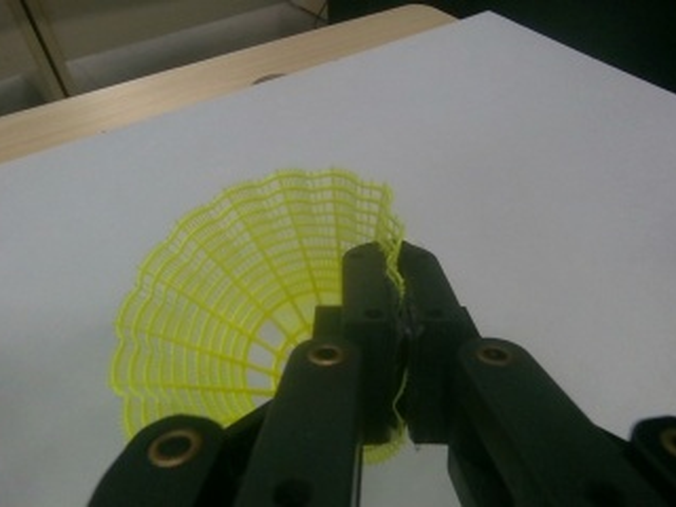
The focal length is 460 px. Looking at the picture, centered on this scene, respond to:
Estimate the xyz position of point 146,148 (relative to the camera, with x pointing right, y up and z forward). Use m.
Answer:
(-0.129, 0.071, 0.309)

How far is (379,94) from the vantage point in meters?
0.36

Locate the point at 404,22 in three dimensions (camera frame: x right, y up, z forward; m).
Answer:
(0.075, 0.262, 0.515)

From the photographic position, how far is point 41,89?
4.246ft

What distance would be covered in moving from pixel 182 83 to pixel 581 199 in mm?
342

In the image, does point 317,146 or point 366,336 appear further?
point 317,146

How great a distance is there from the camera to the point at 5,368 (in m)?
0.20

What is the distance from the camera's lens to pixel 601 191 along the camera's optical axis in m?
0.29

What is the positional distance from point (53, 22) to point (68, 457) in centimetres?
140.4

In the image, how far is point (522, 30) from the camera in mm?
453

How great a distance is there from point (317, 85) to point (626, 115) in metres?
0.24

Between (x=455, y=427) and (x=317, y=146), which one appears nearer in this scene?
(x=455, y=427)

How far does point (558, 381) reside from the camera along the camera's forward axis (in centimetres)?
20.4

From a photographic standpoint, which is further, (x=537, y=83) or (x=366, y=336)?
(x=537, y=83)

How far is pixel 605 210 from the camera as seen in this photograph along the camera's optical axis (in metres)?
0.28

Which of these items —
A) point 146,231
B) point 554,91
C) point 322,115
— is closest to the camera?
point 146,231

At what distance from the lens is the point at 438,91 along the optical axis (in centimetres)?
36.9

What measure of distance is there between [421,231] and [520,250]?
0.06 metres

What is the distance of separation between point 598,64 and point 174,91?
0.38m

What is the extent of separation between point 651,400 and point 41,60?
4.959ft

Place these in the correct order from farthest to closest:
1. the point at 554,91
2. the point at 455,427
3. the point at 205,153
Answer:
the point at 554,91 > the point at 205,153 > the point at 455,427

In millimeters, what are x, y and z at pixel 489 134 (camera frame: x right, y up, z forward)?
(110, 87, 331)

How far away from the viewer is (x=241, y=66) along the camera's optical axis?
43.5 cm
